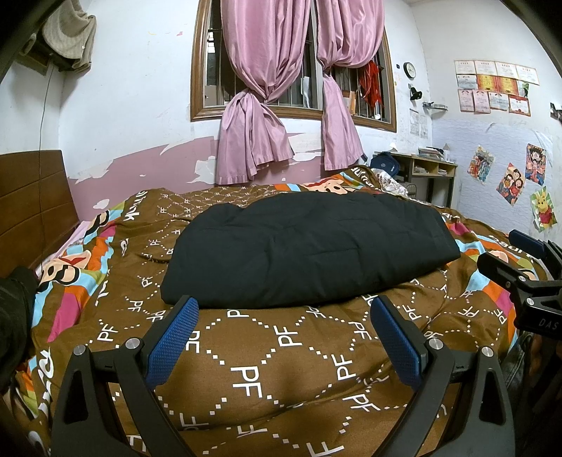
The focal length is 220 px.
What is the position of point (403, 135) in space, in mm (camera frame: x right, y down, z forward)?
(1209, -998, 1740)

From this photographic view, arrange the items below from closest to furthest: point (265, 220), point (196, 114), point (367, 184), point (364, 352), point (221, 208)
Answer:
point (364, 352), point (265, 220), point (221, 208), point (196, 114), point (367, 184)

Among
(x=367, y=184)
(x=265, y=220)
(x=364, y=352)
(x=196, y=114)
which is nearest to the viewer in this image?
(x=364, y=352)

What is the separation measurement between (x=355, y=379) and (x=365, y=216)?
0.854ft

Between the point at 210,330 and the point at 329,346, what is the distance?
13.8 cm

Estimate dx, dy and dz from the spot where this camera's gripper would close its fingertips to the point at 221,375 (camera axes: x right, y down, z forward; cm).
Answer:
(-5.8, 9.9, 3.8)

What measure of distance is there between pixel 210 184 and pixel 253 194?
1.120 feet

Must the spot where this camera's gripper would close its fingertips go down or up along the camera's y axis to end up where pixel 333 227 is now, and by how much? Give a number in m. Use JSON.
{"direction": "up", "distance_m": 0.047}

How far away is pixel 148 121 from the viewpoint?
0.931m

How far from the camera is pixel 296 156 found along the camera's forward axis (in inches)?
55.04

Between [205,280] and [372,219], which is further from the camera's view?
[372,219]

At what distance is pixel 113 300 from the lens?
27.1 centimetres

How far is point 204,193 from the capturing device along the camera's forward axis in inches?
42.39

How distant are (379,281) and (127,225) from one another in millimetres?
834

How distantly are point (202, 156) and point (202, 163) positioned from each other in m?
0.043

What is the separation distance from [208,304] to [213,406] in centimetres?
12.7

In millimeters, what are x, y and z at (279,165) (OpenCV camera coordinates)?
(-20, -460, 1366)

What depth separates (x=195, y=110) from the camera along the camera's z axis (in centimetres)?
102.9

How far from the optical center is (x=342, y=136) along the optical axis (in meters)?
1.392

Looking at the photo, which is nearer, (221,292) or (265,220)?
(221,292)

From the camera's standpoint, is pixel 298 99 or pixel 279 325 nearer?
pixel 279 325

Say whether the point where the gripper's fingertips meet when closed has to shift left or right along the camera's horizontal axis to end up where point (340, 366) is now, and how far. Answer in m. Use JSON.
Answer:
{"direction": "right", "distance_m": 0.065}

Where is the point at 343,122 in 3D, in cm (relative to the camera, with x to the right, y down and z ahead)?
(44.7, -81.9, 136.7)

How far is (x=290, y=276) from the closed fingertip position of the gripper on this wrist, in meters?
0.138

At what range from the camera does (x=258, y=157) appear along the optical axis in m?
1.191

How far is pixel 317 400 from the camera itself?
0.172 metres

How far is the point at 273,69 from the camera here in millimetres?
1048
